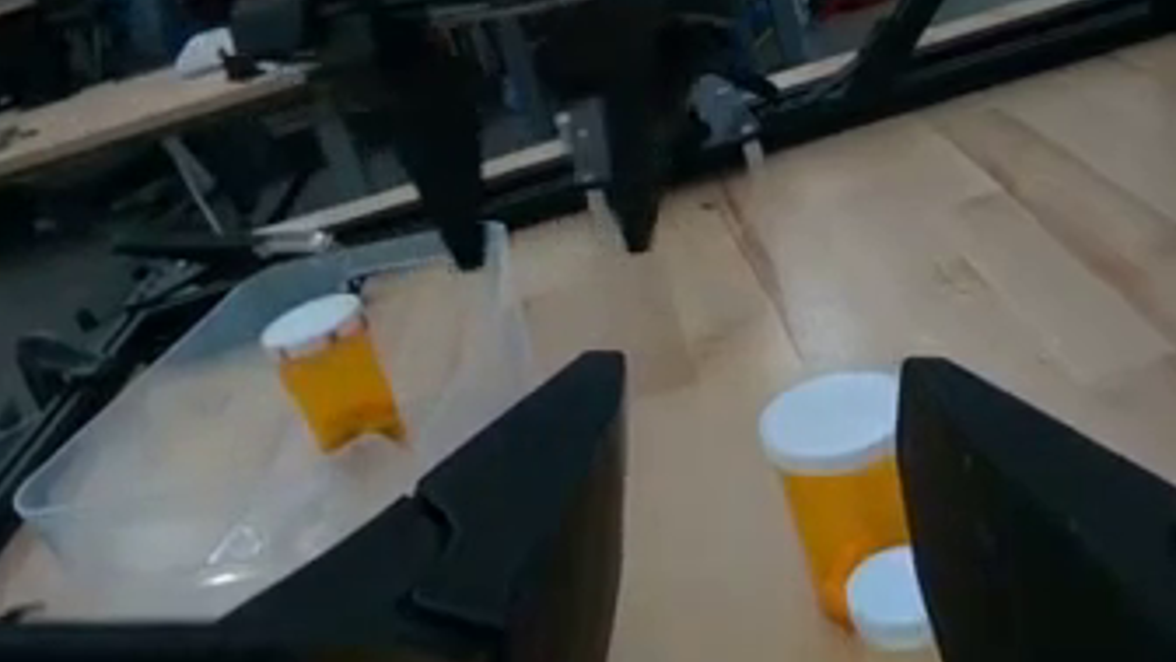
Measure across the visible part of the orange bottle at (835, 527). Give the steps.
Actual span ≈ 7.7 cm
Edges: (825, 374), (842, 626)
Span in the image = sqrt((842 - 825)^2 + (626 - 374)^2) = 253 px
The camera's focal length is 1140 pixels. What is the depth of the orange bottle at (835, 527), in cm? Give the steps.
Distance from the camera = focal length * actual span / span in the image = 1140 * 7.7 / 253 = 34.7 cm
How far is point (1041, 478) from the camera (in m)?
0.078
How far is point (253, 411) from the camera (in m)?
0.608
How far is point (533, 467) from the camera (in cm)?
7.9
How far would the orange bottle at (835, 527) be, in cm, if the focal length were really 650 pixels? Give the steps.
Distance from the camera = focal length * actual span / span in the image = 650 * 7.7 / 253 = 19.8 cm
